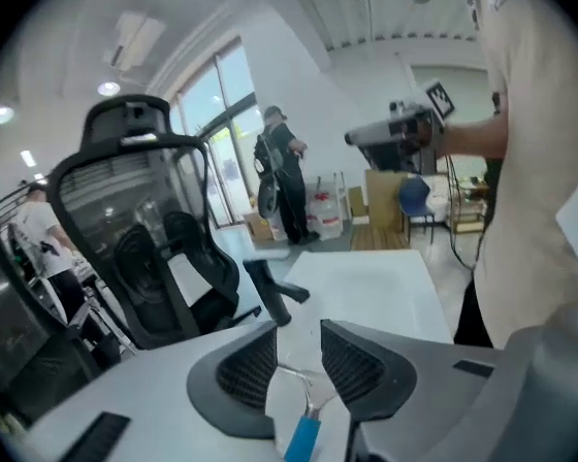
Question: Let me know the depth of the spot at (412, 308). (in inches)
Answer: 10.6 inches.

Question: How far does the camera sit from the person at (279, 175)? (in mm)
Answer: 1610 millimeters.

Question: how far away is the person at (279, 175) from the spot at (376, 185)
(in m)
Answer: 1.411 meters.

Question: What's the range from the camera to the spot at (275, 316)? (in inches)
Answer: 12.8 inches.

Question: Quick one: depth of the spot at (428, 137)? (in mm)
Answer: 173 millimeters.

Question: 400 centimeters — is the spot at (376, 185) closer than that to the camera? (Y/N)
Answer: Y.

